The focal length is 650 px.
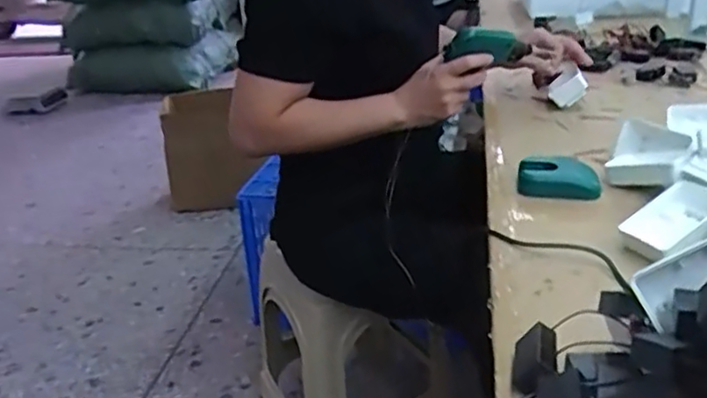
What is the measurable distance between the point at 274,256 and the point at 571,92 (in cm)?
61.7

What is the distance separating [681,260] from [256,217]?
1480 millimetres

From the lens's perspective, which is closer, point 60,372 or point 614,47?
point 614,47

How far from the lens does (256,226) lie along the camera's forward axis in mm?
1836

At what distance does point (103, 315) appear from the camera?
198.7 centimetres

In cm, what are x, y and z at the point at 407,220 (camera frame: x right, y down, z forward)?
(8.9, 3.6, 107.8)

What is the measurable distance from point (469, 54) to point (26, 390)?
1462 millimetres

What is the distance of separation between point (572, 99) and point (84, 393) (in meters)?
1.41

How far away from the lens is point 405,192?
1.08 meters

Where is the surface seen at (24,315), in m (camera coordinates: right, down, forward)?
(-1.015, 0.359, 2.015)

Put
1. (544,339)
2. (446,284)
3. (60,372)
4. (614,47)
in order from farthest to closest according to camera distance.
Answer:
(60,372), (614,47), (446,284), (544,339)

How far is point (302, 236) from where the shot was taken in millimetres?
1055

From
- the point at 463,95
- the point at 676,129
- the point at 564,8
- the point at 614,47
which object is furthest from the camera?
the point at 564,8

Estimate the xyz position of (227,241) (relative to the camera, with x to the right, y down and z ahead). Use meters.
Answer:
(-0.445, 0.150, 2.306)

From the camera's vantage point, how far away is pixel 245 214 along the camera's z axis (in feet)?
5.92

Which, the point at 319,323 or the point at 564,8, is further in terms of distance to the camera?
the point at 564,8

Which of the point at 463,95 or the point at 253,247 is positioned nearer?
the point at 463,95

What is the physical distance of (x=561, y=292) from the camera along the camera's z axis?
0.59 m

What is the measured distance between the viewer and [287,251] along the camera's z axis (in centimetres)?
107.6

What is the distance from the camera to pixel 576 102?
3.303 feet

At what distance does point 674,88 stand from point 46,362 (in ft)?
5.42

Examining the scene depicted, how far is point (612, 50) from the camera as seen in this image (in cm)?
123.4

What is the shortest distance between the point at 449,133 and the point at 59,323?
1.33 m
